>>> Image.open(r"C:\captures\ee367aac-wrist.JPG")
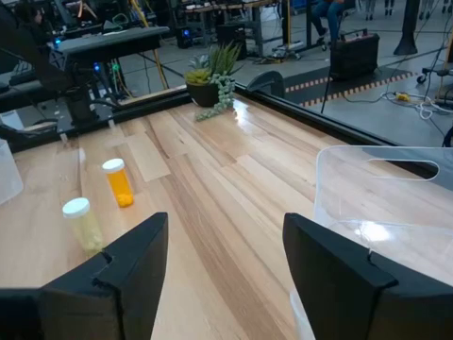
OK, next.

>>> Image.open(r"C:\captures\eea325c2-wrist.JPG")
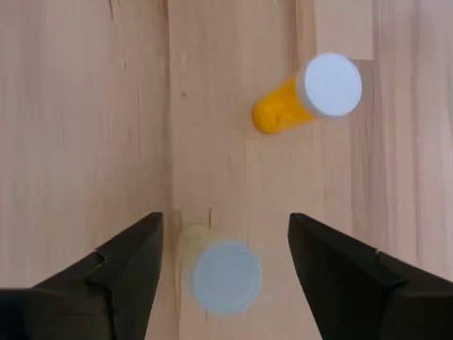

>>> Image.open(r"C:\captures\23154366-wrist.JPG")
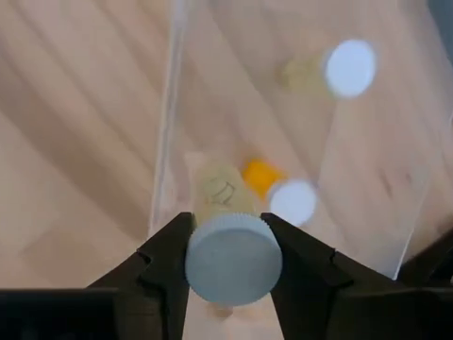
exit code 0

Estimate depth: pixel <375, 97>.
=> 22.9 centimeters
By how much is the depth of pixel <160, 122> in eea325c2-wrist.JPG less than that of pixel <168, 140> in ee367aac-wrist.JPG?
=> 40.2 centimeters
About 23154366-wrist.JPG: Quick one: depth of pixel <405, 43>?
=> 22.4 centimeters
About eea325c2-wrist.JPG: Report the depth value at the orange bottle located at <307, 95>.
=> 12.1 centimeters
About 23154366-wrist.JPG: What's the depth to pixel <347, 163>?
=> 23.7 centimeters
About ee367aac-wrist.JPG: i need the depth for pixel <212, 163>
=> 46.6 centimeters
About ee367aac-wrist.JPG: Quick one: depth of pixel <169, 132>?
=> 59.8 centimeters
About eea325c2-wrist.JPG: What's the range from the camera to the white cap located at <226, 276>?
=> 10.8 centimeters
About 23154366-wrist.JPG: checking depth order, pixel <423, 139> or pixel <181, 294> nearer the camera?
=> pixel <181, 294>
